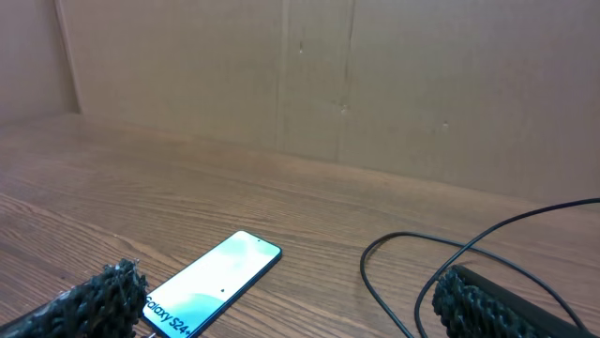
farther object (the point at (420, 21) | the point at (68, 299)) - the point at (420, 21)
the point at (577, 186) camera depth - 51.1 cm
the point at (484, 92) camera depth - 51.6 cm
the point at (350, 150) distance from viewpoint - 64.2 cm
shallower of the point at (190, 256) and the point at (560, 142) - the point at (190, 256)
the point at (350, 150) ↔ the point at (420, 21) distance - 26.8 cm
